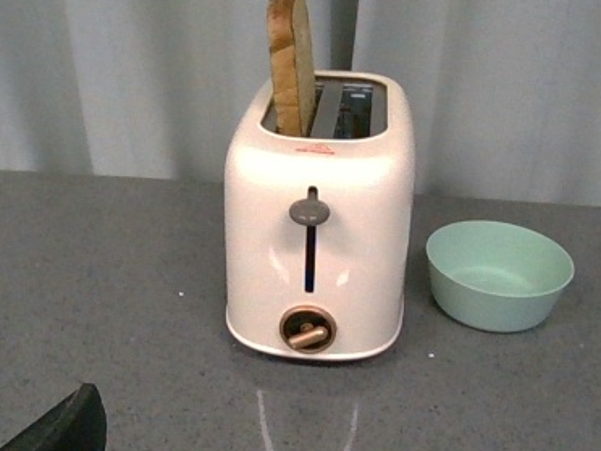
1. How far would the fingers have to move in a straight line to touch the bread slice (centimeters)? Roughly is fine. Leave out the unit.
37
